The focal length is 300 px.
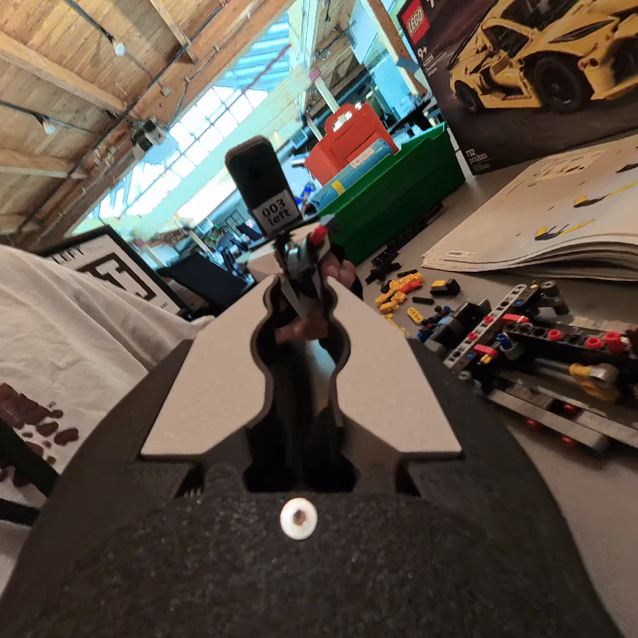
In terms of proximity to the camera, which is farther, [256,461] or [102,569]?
[256,461]

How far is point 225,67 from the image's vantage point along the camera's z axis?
4313mm

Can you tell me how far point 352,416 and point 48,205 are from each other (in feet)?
21.03

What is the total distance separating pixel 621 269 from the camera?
0.19 metres

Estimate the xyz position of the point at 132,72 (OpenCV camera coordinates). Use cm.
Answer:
(-250.9, -331.3, 381.9)

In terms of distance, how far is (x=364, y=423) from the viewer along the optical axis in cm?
7.0

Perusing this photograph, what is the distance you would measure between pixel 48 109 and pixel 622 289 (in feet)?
17.11

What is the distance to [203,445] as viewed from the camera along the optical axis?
0.06 metres

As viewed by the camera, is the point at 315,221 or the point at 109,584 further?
the point at 315,221

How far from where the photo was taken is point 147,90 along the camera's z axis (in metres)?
3.91

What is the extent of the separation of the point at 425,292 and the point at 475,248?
0.07 meters

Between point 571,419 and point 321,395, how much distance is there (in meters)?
0.21

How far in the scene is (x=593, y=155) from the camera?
1.069 feet

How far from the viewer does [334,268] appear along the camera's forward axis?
234mm

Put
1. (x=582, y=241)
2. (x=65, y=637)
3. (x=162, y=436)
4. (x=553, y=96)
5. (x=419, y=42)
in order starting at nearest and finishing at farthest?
1. (x=65, y=637)
2. (x=162, y=436)
3. (x=582, y=241)
4. (x=553, y=96)
5. (x=419, y=42)

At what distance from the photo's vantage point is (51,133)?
11.111 feet

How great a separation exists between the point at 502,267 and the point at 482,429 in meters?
0.23

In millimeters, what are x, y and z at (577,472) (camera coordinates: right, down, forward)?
(113, 67, 142)

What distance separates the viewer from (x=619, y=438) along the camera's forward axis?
133 millimetres

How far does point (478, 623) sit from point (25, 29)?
4.50 metres

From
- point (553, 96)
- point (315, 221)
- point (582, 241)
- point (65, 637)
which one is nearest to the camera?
point (65, 637)

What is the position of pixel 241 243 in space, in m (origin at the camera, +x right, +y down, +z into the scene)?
(-1.130, -1.091, 4.247)
